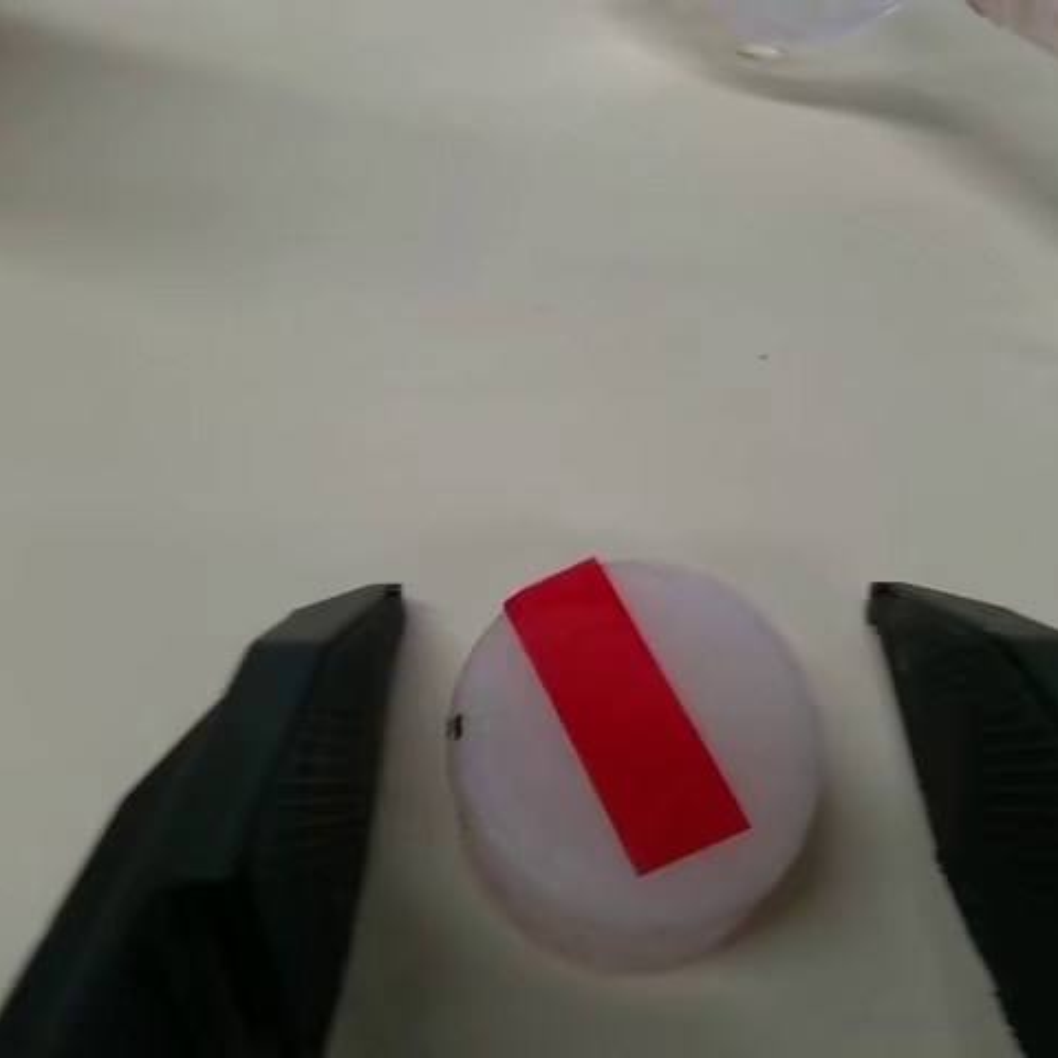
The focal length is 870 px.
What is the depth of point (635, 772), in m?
0.08
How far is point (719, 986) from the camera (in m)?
0.09
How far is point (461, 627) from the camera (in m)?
0.10
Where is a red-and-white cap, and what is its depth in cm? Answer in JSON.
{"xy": [635, 761], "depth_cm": 8.2}
